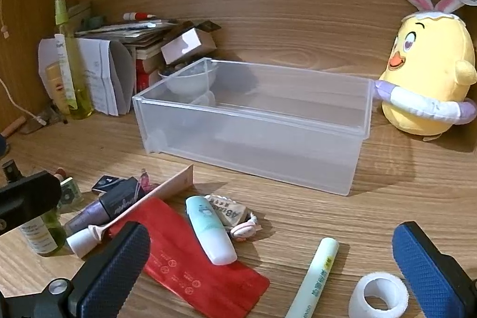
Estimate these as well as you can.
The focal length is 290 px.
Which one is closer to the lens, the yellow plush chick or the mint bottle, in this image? The mint bottle.
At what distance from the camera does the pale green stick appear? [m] Approx. 0.173 meters.
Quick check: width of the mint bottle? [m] Approx. 0.022 meters.
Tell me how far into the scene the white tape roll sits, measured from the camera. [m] Approx. 0.180 meters.
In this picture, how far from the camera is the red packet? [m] Approx. 0.190 meters.
